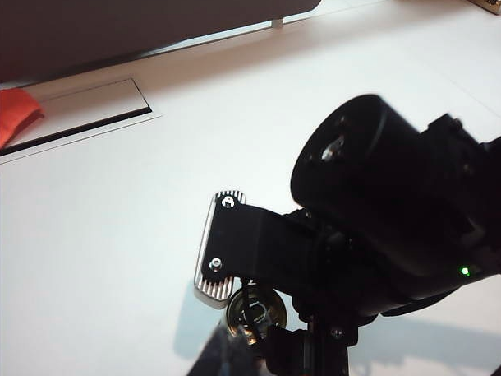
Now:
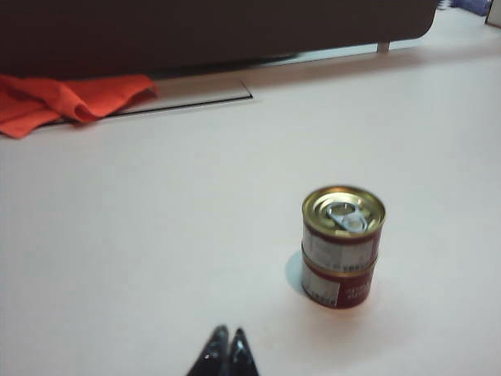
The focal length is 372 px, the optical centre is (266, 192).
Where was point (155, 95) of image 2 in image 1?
[43, 115]
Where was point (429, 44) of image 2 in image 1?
[322, 13]
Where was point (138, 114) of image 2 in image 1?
[28, 148]
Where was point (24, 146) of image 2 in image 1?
out of view
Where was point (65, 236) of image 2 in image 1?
out of view
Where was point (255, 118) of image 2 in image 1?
[157, 144]
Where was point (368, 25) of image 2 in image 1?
[262, 4]
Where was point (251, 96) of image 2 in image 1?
[149, 108]
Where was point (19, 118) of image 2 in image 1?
out of view
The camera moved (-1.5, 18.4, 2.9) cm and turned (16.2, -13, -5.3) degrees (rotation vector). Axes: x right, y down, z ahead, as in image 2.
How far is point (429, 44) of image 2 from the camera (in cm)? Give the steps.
Match in image 1: (322, 13)
Lens distortion: small
With the camera's turn undone = (322, 13) rotated by (-16.2, 13, 5.3) degrees = (416, 132)
Parallax in y = 132 - 44 = 88 px
Pixels from centre = 132 - 192 = -60 px
Depth = (focal length * move down - pixels from centre * move ahead) / parallax = (372 * 18.4 - (-60) * 2.9) / 88 = (6844.8 - (-174)) / 88 = 7018.8 / 88 = 79.8 cm
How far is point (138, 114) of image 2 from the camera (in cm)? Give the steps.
Match in image 1: (28, 148)
Lens distortion: small
With the camera's turn undone = (28, 148) rotated by (-16.2, 13, 5.3) degrees = (134, 237)
Parallax in y = 237 - 114 = 123 px
Pixels from centre = 237 - 192 = 45 px
Depth = (focal length * move down - pixels from centre * move ahead) / parallax = (372 * 18.4 - 45 * 2.9) / 123 = (6844.8 - 130.5) / 123 = 6714.3 / 123 = 54.6 cm
